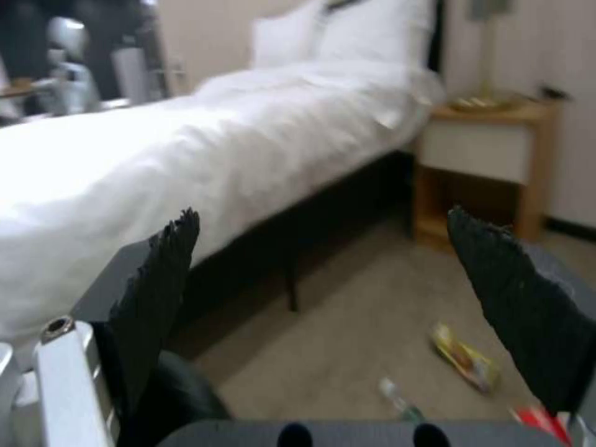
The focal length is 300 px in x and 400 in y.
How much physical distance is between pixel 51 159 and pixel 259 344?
669 mm

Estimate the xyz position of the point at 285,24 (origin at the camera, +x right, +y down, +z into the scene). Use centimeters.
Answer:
(-8.9, -94.7, 189.5)

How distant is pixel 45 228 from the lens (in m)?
0.530

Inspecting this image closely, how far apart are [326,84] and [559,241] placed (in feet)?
3.424

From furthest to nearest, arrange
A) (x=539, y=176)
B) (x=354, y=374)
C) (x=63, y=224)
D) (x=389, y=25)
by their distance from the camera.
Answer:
(x=389, y=25), (x=539, y=176), (x=354, y=374), (x=63, y=224)

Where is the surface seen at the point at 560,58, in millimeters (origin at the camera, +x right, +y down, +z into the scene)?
(971, -462, 1115)

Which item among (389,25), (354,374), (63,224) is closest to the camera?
(63,224)

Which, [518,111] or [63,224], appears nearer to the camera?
[63,224]

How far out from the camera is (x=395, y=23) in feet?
4.412

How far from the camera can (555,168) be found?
1194 mm

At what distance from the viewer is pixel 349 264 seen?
4.183 ft

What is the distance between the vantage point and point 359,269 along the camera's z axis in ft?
4.074

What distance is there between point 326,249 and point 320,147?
0.546 meters

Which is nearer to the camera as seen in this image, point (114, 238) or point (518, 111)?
point (114, 238)

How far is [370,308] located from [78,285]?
839 millimetres

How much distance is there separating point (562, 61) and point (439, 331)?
0.920 m

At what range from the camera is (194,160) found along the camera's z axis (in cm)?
70.6

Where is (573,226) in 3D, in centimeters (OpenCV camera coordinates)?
(108.6, 0.6, 118.9)

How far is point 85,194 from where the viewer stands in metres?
0.573

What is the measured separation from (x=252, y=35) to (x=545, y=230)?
2015mm

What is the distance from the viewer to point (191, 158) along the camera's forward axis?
2.305 feet

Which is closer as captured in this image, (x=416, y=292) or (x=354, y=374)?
(x=354, y=374)

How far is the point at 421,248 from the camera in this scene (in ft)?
4.221
